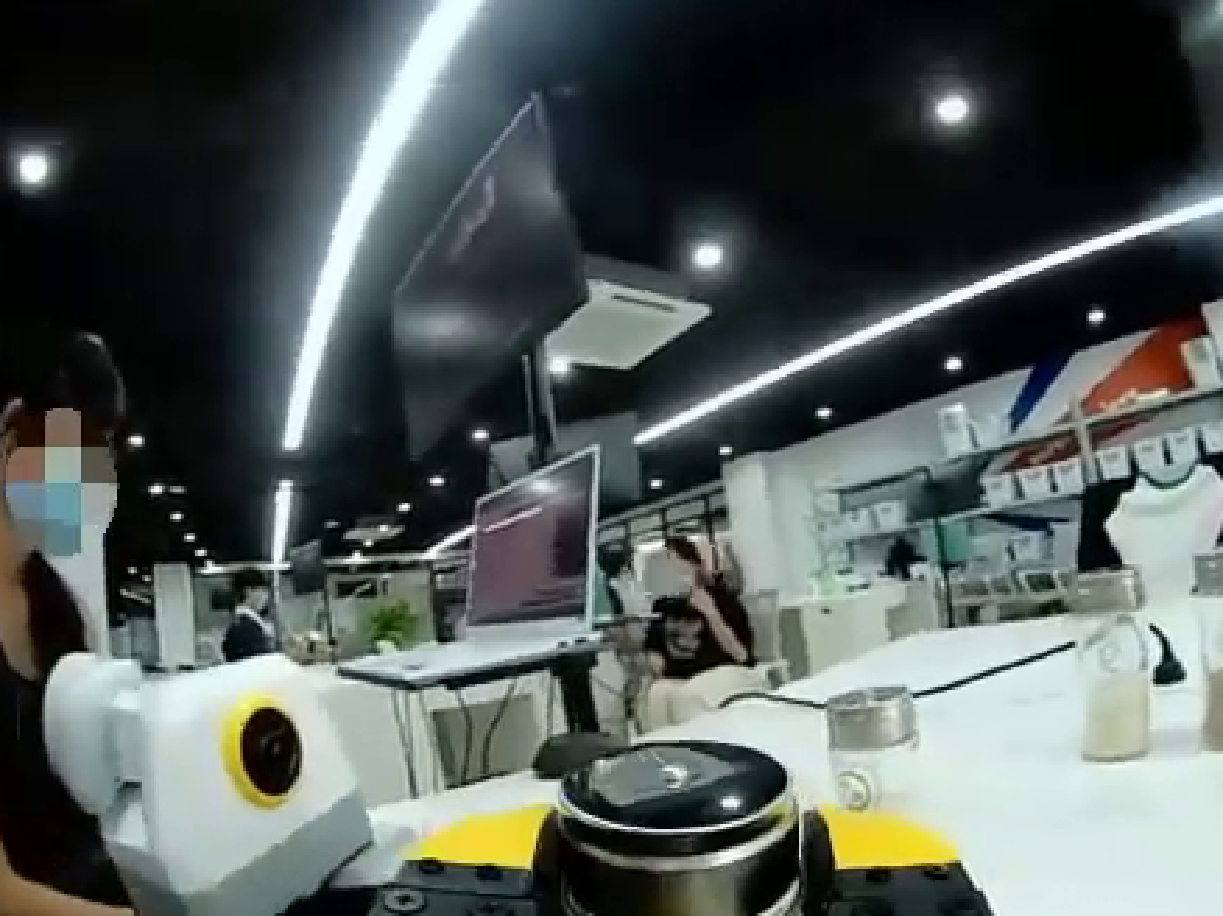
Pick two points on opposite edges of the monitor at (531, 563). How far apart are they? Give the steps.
True size ≈ 21.7 cm
Edges: (527, 619), (538, 469)
Size in the image = √((538 - 527)² + (619 - 469)²) = 150 px
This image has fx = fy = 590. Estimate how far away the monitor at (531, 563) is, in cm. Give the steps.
Depth = focal length × true size / size in the image = 590 × 21.7 / 150 = 85.4 cm
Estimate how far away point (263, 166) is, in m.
1.68
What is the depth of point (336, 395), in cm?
386.1
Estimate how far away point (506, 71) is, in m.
1.66
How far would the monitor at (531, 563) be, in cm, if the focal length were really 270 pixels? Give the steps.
Depth = focal length × true size / size in the image = 270 × 21.7 / 150 = 39.1 cm
